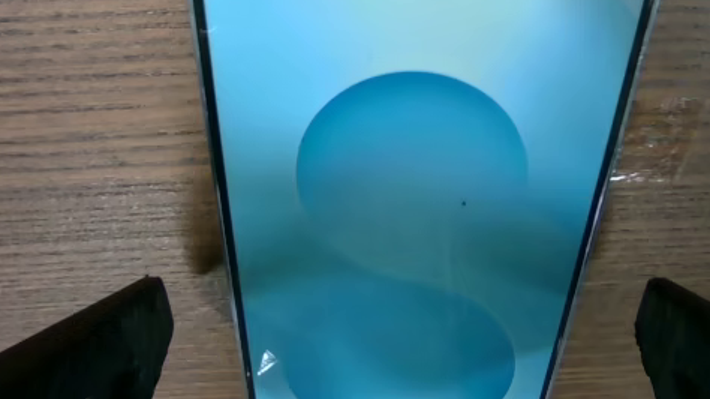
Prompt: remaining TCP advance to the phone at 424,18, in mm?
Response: 8 millimeters

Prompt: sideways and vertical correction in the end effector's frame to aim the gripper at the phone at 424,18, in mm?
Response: right 3 millimeters, up 54 millimeters

